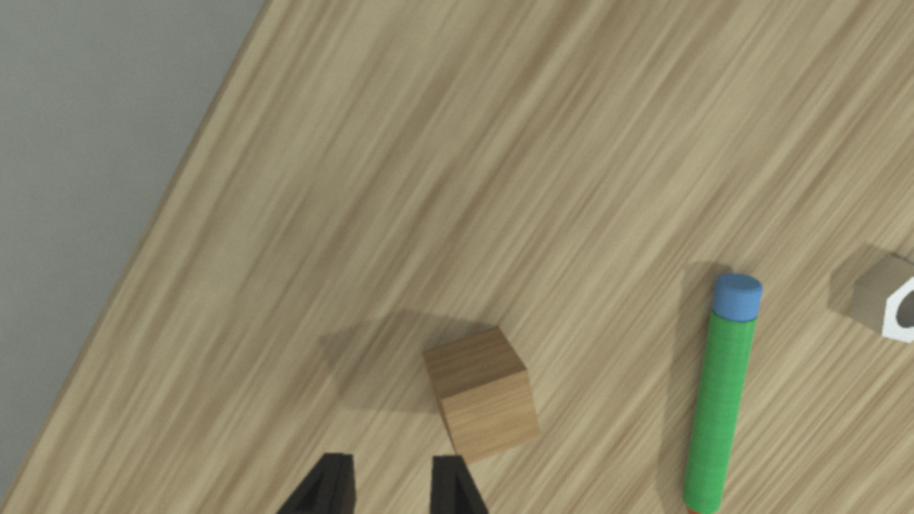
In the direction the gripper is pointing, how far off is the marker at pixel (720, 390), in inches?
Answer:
3.6 in
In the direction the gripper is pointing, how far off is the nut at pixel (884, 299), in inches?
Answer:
4.4 in
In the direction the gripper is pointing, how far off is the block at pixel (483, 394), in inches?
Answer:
1.9 in
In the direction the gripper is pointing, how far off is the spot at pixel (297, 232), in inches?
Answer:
2.5 in
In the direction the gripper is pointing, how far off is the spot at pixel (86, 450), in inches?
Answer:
1.6 in
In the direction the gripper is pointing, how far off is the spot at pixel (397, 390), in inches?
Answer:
2.8 in
